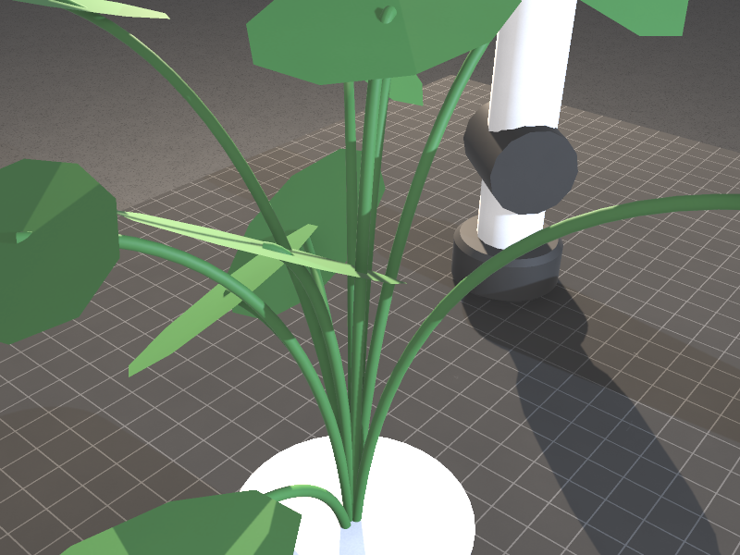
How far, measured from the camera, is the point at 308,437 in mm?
476

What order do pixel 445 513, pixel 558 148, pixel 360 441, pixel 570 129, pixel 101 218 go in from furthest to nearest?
pixel 570 129
pixel 558 148
pixel 445 513
pixel 360 441
pixel 101 218

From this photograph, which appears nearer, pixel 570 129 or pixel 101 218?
pixel 101 218

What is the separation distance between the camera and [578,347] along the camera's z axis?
55.3 cm

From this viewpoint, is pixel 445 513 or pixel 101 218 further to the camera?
pixel 445 513

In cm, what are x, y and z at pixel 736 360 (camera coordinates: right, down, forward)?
(23.3, 5.3, 54.5)

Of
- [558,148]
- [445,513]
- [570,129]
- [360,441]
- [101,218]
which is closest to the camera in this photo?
[101,218]

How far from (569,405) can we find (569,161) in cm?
15.6

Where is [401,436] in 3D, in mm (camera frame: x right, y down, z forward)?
(18, 88, 478)

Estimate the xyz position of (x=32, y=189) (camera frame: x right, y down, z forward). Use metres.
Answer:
(-0.097, -0.025, 0.247)

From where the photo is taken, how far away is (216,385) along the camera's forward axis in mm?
513

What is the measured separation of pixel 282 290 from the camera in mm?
371

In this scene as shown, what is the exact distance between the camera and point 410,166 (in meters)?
0.79

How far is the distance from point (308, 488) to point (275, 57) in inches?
5.45

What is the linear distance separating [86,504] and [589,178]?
524 millimetres

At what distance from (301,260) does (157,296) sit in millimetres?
363

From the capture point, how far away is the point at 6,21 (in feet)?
13.33

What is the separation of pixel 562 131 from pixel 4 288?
0.73 meters

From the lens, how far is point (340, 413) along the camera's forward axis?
29.2 centimetres

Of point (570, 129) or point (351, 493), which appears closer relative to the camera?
point (351, 493)

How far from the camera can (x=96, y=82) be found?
3.37 m

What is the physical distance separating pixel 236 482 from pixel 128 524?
0.679 feet

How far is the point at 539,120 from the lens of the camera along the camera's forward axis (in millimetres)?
540
